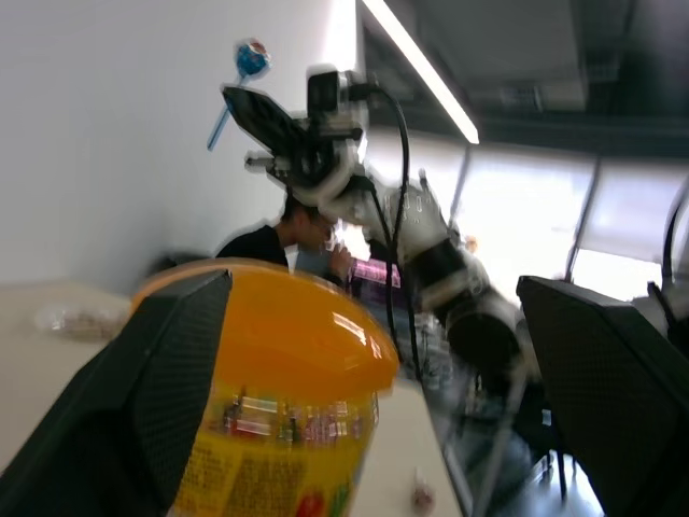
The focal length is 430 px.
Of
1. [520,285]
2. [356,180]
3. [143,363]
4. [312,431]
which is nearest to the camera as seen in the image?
[143,363]

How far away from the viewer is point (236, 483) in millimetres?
146

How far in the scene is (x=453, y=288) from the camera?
1.306 feet

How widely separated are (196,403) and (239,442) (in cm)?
7.6

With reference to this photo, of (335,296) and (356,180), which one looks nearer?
(335,296)

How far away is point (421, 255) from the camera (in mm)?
415

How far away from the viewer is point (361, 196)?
402mm

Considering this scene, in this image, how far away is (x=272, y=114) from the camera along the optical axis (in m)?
0.334

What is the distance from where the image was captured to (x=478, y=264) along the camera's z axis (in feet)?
1.354

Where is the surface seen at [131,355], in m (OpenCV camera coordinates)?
(-0.031, 0.014, 0.062)

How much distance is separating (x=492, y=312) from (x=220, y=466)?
0.960 ft

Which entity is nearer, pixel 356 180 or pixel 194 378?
pixel 194 378

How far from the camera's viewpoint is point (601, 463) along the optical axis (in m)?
0.070

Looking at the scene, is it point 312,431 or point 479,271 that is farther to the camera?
point 479,271

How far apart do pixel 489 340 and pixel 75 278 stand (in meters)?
0.819

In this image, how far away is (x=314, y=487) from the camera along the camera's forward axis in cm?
16.0

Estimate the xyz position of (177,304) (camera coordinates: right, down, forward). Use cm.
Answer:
(-2.8, 0.7, 7.2)

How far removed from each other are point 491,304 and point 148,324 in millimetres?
362

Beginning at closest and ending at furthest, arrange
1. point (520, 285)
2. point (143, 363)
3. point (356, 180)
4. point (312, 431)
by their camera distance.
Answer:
1. point (143, 363)
2. point (520, 285)
3. point (312, 431)
4. point (356, 180)

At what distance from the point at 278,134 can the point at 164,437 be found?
0.311m

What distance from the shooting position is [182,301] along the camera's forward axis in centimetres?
7.3

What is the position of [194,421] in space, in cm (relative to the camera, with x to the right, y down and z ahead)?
(-2.8, 3.0, 7.9)
